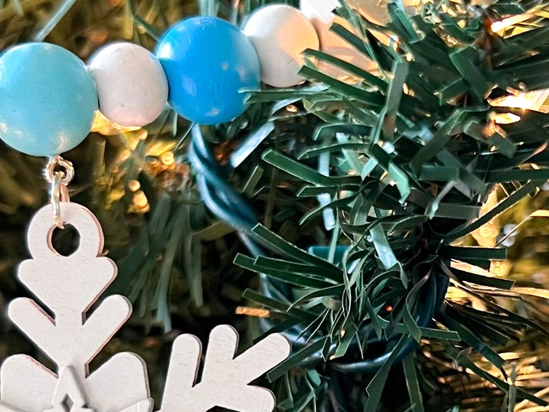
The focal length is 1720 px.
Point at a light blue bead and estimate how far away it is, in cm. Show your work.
Position in the image: (40, 99)
Edges: (11, 48), (70, 148)
Size in pixels = sqrt((70 - 11)**2 + (148 - 48)**2) = 116 px
Real size ~ 2.0 cm
Depth = focal length * real size / size in pixels = 1720 * 2.0 / 116 = 29.7 cm
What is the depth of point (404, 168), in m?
0.258
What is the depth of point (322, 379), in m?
0.288
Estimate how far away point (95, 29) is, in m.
0.366
